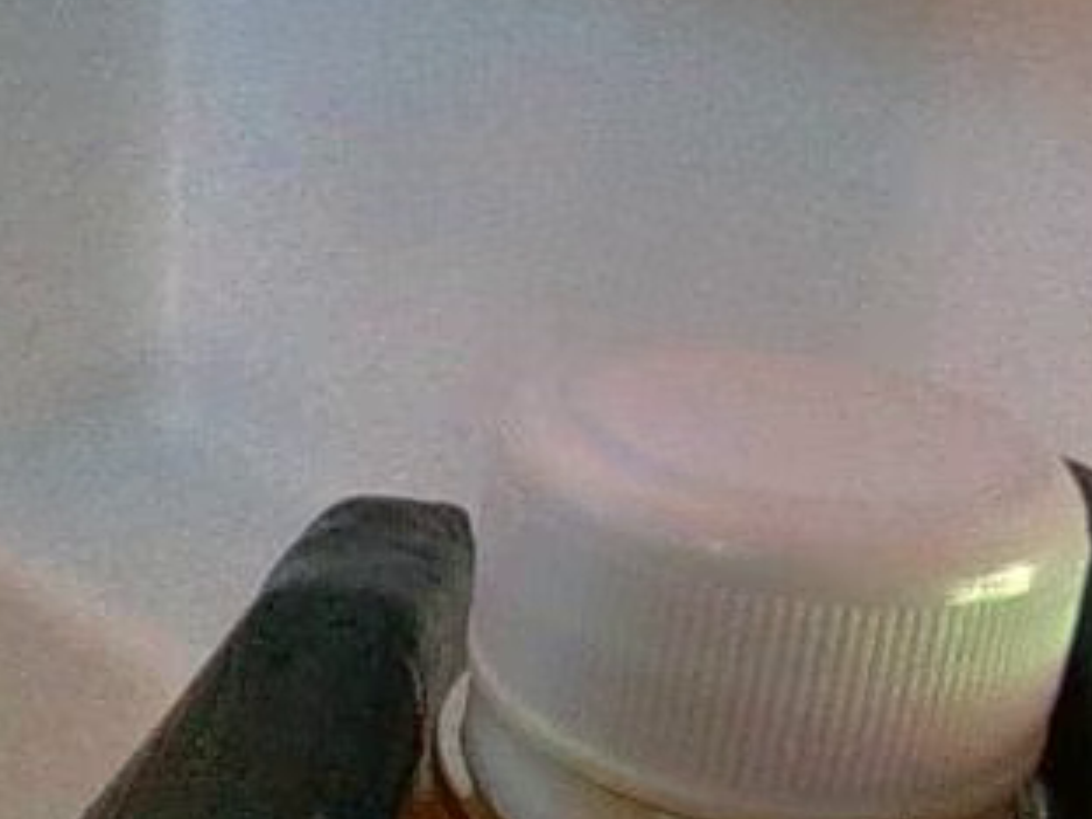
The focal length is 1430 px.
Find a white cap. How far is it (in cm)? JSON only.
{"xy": [778, 596], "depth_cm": 6.0}
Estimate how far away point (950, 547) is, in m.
0.061
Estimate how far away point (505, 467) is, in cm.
6.7
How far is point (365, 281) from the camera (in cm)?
28.5
